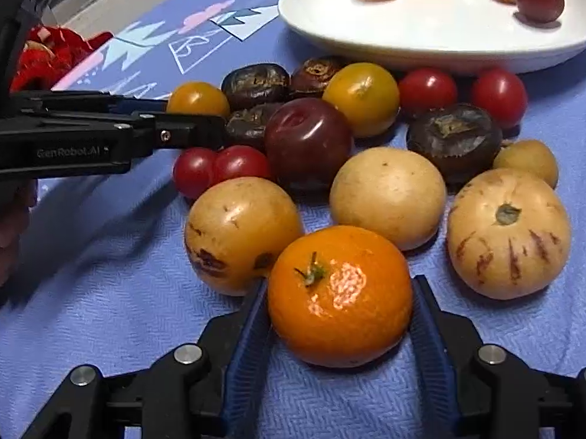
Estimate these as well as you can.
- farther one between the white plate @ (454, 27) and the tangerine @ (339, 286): The white plate
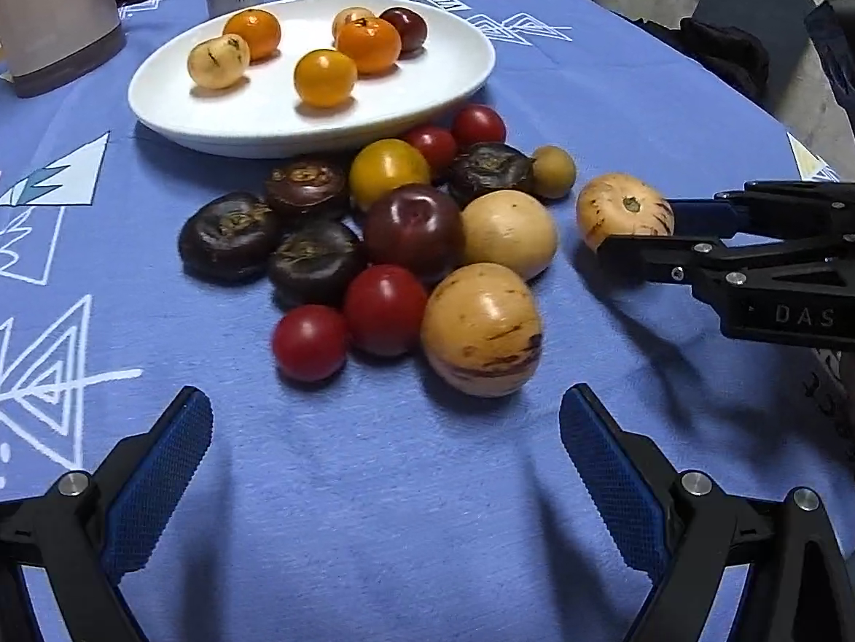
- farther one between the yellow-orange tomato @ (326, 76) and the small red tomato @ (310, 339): The yellow-orange tomato
